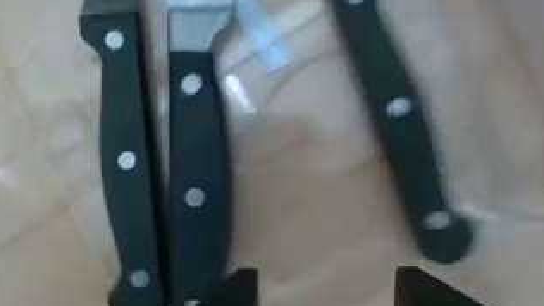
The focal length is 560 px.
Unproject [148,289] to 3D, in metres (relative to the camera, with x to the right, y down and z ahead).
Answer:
(-0.040, 0.045, 0.180)

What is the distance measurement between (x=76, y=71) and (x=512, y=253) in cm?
16.4

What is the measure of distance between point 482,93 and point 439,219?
46 millimetres

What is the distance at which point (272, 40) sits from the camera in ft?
0.632

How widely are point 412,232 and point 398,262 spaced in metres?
0.012

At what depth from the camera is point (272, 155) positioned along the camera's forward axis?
0.193 meters

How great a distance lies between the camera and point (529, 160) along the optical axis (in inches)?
7.62

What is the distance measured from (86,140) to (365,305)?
11.3 centimetres

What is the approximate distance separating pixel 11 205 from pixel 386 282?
0.442ft

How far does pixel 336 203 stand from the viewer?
0.194m

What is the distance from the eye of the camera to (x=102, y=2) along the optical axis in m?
0.181

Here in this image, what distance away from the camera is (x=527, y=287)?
19.4 centimetres

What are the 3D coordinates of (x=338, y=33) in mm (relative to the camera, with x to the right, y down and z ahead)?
(22, -40, 192)

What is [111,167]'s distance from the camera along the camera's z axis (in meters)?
0.180

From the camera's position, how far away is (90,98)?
0.634 ft

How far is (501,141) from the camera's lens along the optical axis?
0.634ft

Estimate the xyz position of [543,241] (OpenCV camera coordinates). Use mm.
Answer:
(95, 31, 194)
